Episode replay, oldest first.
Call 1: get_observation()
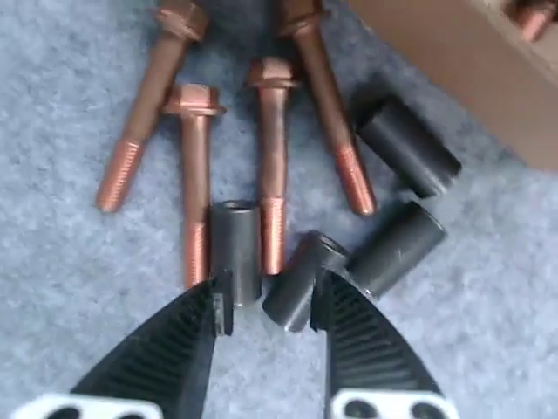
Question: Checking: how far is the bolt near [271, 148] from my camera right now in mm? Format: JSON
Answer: {"answer_mm": 132}

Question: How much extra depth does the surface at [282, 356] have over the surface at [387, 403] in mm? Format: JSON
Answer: {"answer_mm": 85}

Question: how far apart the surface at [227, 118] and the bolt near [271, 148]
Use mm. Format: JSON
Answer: {"answer_mm": 22}

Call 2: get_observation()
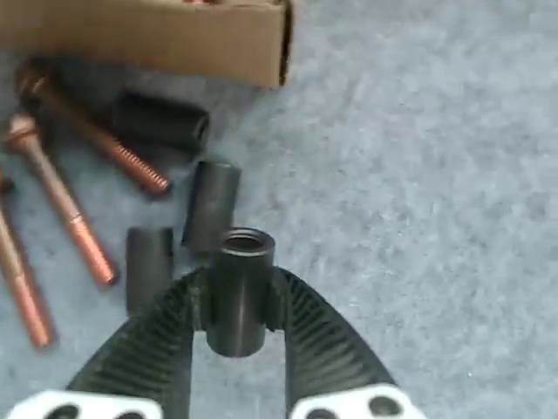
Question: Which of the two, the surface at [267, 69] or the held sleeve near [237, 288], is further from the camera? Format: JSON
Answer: {"answer": "surface at [267, 69]"}

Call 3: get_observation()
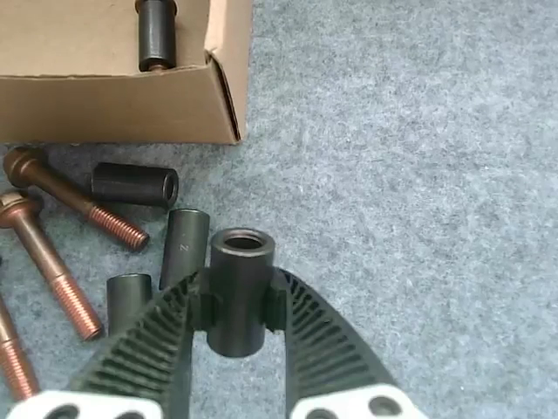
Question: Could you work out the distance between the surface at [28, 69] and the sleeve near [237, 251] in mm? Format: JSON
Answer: {"answer_mm": 179}

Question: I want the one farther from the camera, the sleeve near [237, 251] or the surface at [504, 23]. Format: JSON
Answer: {"answer": "surface at [504, 23]"}

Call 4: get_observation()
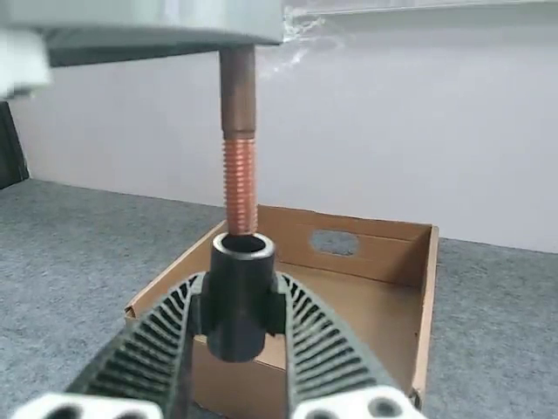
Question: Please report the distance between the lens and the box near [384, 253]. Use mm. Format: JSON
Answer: {"answer_mm": 379}

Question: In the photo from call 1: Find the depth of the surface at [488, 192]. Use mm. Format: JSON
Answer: {"answer_mm": 148}

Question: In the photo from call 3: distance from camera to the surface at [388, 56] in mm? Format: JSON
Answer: {"answer_mm": 205}

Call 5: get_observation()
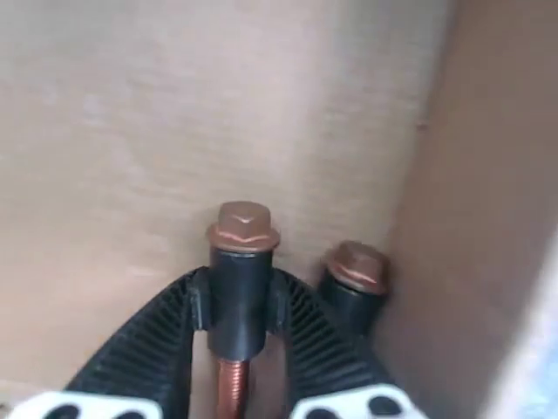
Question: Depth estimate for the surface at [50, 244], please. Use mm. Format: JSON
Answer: {"answer_mm": 133}

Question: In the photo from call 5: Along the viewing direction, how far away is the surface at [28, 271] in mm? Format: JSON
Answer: {"answer_mm": 135}

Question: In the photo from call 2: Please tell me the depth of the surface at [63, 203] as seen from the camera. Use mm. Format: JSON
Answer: {"answer_mm": 157}

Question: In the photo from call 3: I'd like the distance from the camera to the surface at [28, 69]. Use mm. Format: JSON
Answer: {"answer_mm": 208}

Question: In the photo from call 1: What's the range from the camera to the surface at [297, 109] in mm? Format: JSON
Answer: {"answer_mm": 140}

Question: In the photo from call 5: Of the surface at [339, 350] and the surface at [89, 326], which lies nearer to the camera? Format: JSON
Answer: {"answer": "surface at [339, 350]"}

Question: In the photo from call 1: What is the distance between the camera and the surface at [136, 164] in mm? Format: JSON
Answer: {"answer_mm": 135}

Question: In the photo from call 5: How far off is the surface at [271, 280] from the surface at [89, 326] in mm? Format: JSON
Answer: {"answer_mm": 70}

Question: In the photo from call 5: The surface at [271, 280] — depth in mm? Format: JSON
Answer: {"answer_mm": 116}

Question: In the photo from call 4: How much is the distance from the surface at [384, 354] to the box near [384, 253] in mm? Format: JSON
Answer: {"answer_mm": 106}

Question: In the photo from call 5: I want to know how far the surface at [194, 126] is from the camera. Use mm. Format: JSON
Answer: {"answer_mm": 127}

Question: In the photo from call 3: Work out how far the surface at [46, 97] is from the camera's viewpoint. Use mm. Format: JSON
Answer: {"answer_mm": 146}

